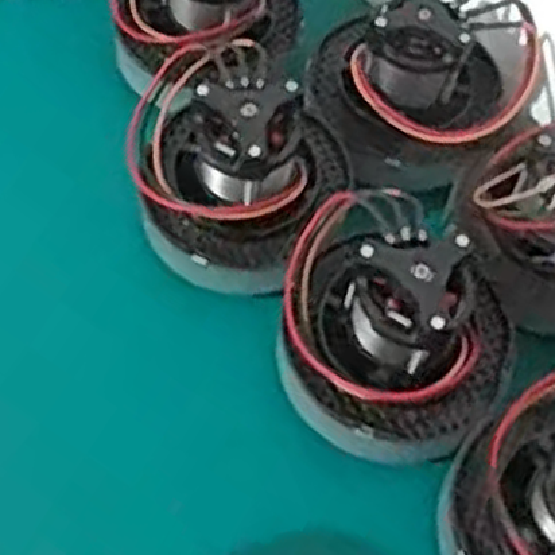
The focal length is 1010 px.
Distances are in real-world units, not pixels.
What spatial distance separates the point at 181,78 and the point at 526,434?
0.279 meters

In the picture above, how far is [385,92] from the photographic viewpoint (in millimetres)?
647

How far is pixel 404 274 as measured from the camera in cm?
51.2

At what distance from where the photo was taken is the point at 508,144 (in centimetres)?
62.3

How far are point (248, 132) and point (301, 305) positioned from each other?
10.1cm

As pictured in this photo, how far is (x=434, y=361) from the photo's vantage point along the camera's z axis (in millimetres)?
550

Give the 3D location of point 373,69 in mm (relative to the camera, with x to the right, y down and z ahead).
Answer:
(61, -132, 637)

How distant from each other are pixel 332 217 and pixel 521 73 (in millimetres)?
178

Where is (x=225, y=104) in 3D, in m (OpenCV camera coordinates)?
(-0.029, -0.097, 0.563)

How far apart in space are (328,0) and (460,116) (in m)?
0.166

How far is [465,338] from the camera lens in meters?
0.551

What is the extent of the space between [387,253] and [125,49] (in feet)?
0.812

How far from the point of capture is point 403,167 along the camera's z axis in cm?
64.3

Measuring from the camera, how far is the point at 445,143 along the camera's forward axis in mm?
637

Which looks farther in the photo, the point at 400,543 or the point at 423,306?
the point at 400,543

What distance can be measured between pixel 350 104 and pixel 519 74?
0.109 m

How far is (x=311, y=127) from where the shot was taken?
63.3cm

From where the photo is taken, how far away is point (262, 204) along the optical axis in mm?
580

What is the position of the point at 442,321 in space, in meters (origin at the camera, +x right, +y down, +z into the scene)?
(0.080, 0.021, 0.502)
